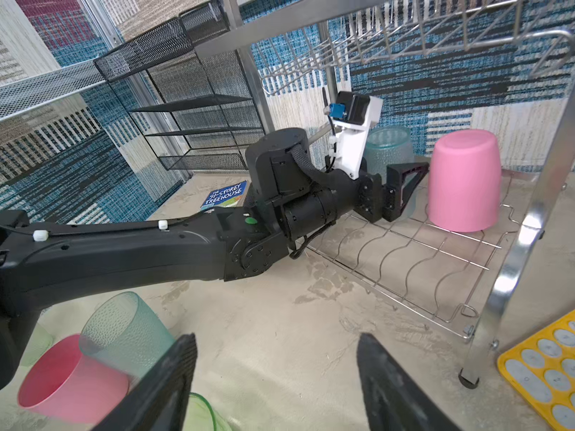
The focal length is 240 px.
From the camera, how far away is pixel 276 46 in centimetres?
52.0

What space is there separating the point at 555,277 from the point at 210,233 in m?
0.415

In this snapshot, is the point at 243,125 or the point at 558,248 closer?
the point at 558,248

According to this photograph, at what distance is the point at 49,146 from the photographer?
57.5 centimetres

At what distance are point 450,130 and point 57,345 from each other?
2.382ft

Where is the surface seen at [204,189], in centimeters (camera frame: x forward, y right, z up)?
(75.9, -26.5, 7.9)

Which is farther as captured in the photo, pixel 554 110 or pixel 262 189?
pixel 554 110

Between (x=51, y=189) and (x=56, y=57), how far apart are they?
1.011ft

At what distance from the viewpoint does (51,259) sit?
7.39 inches

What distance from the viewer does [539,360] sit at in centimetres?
25.0

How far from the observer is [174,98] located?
722mm

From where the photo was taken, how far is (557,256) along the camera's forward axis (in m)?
0.329

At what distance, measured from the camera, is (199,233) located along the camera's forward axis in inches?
9.84

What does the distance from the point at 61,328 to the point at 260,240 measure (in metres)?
0.519

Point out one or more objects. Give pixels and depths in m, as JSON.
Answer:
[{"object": "dish rack", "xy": [555, 160], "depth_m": 0.163}]

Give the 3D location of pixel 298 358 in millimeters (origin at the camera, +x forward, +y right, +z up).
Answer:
(322, 13, -176)

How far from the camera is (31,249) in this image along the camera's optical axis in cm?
18.8

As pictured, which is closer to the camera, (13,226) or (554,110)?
(13,226)
